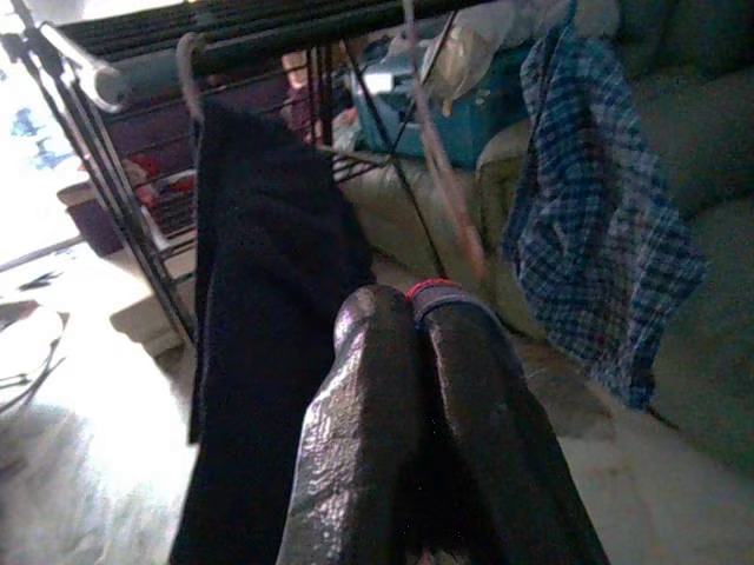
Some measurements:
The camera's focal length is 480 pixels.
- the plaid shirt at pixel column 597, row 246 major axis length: 0.375 m
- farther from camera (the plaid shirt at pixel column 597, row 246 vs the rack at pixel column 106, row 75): the plaid shirt
